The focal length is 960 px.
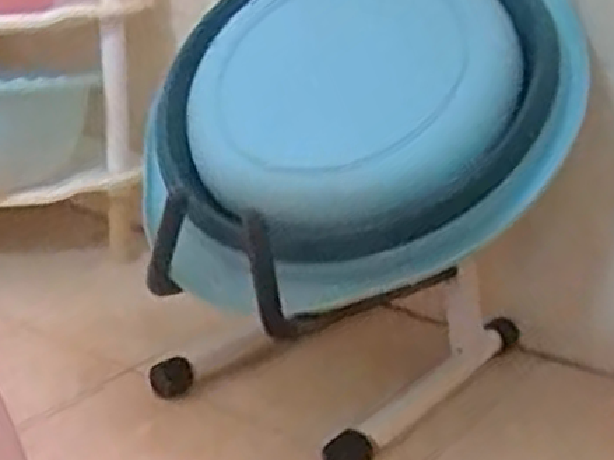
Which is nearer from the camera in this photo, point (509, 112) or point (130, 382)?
point (509, 112)

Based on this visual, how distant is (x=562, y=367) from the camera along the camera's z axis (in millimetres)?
932

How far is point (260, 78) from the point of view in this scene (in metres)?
0.806

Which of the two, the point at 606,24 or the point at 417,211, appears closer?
the point at 417,211

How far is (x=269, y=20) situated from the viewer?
0.821 meters

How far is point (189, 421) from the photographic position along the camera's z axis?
32.37 inches

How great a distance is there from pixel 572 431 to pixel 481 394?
0.283 feet

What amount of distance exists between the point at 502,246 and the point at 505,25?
1.017 ft

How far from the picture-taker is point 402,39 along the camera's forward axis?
0.775 metres

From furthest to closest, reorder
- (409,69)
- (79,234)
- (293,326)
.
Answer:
(79,234)
(409,69)
(293,326)

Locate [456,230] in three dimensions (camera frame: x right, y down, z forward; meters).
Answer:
(0.110, 0.000, 0.712)

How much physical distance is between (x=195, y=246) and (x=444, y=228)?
0.206 m

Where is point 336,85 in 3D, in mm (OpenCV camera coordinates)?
(23, -116, 779)

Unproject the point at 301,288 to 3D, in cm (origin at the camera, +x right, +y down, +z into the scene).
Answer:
(-0.4, 4.2, 68.7)

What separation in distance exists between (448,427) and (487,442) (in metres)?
0.038

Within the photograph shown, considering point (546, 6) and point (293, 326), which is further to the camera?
point (546, 6)

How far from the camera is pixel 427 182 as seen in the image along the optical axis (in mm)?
728

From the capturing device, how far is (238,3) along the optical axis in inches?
33.59

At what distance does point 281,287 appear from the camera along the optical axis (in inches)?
27.17

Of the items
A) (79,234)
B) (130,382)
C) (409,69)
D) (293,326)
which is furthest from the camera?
(79,234)

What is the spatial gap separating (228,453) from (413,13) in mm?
386

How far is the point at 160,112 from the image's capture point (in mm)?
833
